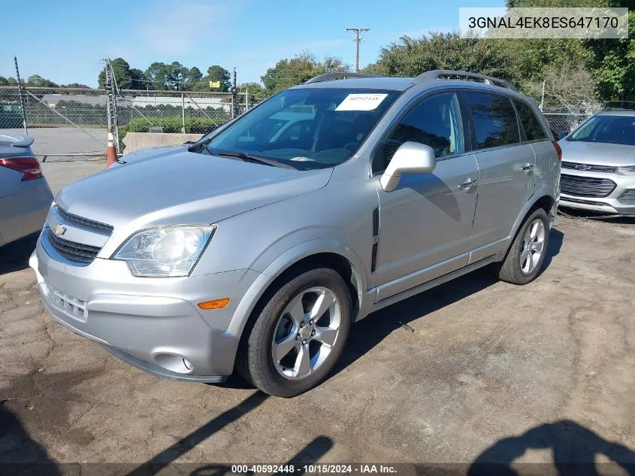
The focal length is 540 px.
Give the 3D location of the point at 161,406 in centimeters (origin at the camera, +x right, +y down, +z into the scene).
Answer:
(-87, 94, 302)

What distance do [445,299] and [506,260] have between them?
73cm

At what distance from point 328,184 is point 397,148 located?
0.71 m

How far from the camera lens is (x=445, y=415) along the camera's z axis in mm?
3010

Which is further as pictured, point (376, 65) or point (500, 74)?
point (376, 65)

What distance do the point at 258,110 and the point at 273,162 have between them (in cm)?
122

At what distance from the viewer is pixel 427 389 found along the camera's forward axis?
3.27 metres

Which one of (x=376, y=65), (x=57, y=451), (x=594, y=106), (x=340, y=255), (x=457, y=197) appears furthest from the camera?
(x=376, y=65)

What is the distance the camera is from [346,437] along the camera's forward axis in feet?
9.18

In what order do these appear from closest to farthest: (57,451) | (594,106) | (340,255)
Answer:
(57,451) < (340,255) < (594,106)

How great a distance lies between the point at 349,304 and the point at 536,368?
53.8 inches

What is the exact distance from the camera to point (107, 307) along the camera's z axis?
2627 mm

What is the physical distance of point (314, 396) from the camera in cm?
316

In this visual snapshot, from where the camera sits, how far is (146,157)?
3.83 metres

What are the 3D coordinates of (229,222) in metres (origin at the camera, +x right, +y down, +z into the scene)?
(-0.44, -0.07, 2.67)

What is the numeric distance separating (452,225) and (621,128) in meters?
6.56

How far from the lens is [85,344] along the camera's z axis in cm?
366

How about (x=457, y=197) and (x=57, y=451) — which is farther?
(x=457, y=197)

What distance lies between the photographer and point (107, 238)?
268 cm

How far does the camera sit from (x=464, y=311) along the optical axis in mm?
4488

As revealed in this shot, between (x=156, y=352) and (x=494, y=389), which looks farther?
(x=494, y=389)

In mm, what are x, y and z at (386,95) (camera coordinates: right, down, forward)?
(481, -989, 3744)

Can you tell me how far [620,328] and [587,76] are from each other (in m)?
23.7
